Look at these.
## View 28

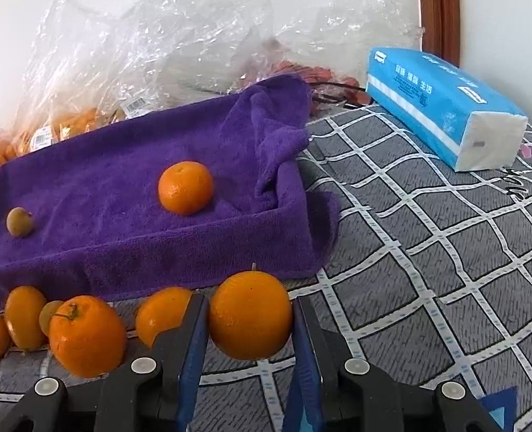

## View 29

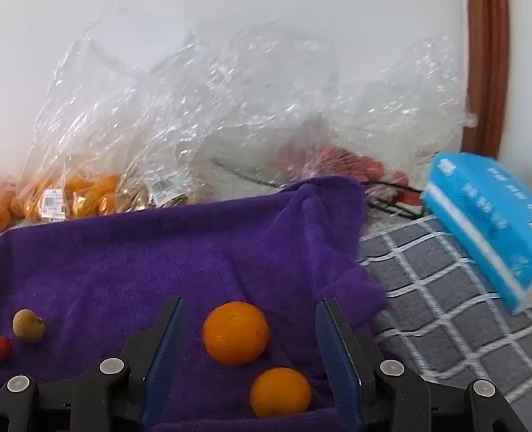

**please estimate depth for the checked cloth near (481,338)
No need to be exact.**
17 cm

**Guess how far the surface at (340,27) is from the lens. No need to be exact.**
38 cm

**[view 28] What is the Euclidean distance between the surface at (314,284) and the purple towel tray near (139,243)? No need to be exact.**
10 cm

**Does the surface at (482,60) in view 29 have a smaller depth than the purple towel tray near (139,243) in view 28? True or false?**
false

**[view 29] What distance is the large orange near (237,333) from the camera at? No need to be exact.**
18 cm

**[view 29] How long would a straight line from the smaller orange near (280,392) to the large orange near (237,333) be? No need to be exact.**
5 cm

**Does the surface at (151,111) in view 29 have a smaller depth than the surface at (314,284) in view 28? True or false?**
false

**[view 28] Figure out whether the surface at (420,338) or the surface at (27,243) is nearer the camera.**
the surface at (420,338)

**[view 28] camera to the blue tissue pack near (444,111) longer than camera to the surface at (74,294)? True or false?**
true

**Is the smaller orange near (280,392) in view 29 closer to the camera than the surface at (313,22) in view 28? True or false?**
true

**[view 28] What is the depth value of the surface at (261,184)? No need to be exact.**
21 cm

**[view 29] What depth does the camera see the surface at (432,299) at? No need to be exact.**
21 cm

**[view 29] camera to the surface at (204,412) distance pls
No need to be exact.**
16 cm

